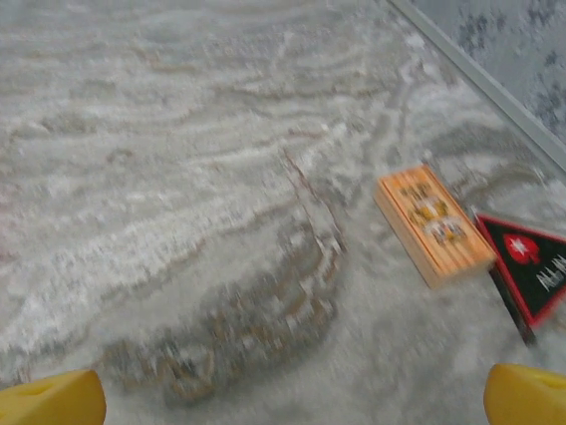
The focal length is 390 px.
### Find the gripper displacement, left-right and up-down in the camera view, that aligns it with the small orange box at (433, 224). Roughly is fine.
Correction is 7 cm to the right and 0 cm up.

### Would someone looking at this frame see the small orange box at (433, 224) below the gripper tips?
No.

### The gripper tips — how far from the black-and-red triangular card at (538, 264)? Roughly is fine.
Close to 14 cm.

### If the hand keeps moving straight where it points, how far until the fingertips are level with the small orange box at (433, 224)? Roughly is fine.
10 cm ahead.

